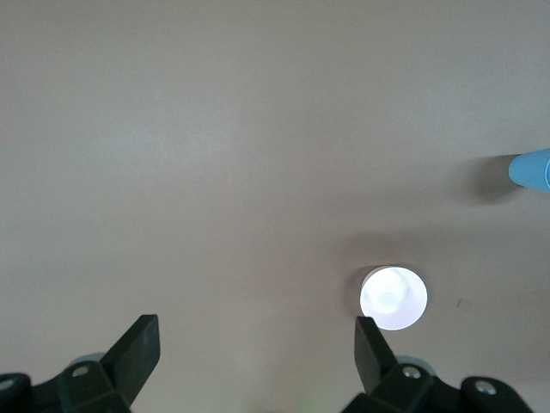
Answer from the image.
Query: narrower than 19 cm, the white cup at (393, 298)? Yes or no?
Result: yes
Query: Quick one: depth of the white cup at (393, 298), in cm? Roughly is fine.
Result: ~63 cm
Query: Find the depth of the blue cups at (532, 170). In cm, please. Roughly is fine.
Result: ~52 cm
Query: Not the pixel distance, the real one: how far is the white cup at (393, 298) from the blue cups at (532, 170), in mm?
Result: ~315 mm
